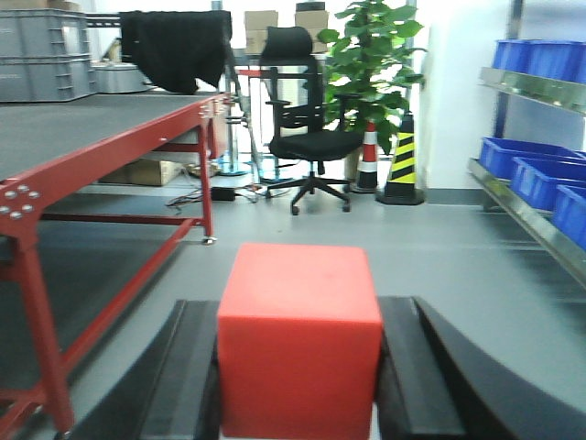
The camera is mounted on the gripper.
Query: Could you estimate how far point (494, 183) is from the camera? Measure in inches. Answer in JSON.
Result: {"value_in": 92.6}
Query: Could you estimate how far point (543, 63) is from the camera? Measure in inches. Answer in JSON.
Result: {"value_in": 78.6}
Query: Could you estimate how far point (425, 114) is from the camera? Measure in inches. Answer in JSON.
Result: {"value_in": 128.6}
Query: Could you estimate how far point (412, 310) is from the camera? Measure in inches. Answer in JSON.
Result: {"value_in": 4.0}
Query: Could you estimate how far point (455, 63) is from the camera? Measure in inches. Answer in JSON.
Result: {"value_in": 109.5}
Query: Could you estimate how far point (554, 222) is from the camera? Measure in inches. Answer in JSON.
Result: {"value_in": 70.4}
